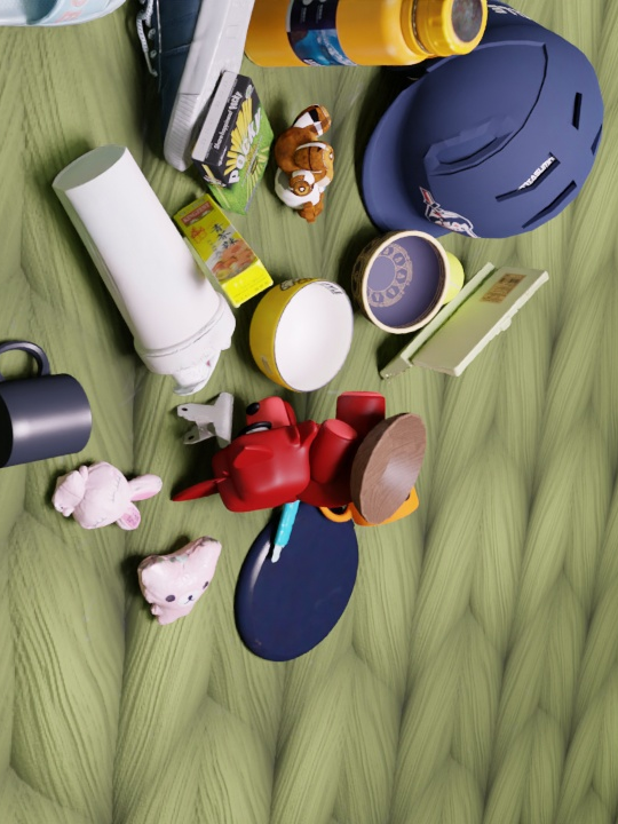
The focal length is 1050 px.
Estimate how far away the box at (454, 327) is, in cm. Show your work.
Opposite edges: (380, 374), (547, 272)
Physical span: about 22.8 cm
Span in pixels = sqrt((547 - 380)^2 + (374 - 272)^2) = 196 px
Distance = focal length * physical span / span in pixels = 1050 * 22.8 / 196 = 122.1 cm
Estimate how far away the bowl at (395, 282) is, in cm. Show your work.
Opposite edges: (401, 230), (401, 334)
Physical span: about 11.5 cm
Span in pixels = 334 - 230 = 104 px
Distance = focal length * physical span / span in pixels = 1050 * 11.5 / 104 = 116.1 cm
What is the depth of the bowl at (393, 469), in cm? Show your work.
Opposite edges: (406, 413), (365, 524)
Physical span: about 11.8 cm
Span in pixels = sqrt((406 - 365)^2 + (524 - 413)^2) = 118 px
Distance = focal length * physical span / span in pixels = 1050 * 11.8 / 118 = 105.0 cm
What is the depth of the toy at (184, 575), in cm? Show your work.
Opposite edges: (137, 580), (222, 549)
Physical span: about 9.2 cm
Span in pixels = sqrt((222 - 137)^2 + (580 - 549)^2) = 90 px
Distance = focal length * physical span / span in pixels = 1050 * 9.2 / 90 = 107.3 cm
